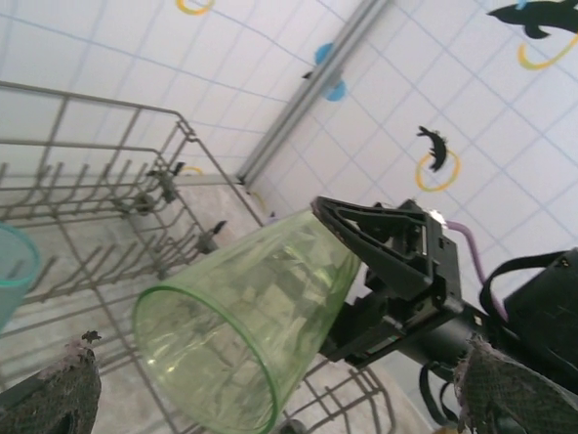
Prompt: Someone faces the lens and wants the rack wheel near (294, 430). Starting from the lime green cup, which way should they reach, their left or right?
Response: Left.

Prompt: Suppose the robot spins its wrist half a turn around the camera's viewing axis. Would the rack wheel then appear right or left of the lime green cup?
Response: Left.

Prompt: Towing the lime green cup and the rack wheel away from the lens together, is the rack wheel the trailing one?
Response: No.

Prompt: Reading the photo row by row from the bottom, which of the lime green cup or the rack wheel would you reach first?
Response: The rack wheel.

